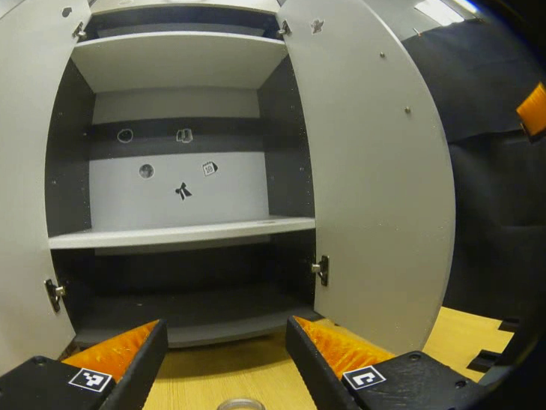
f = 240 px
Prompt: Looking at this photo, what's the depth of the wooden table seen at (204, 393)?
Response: 0.292 m

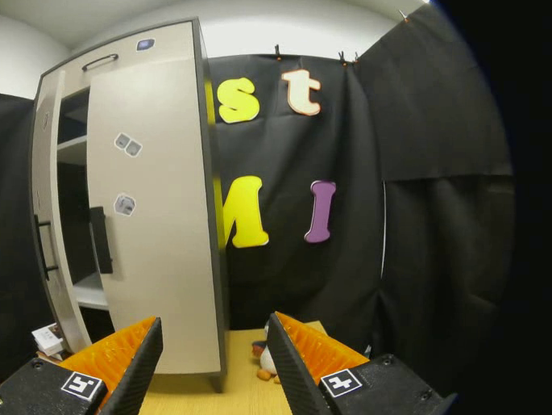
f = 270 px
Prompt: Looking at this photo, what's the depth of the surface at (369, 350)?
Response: 1.170 m

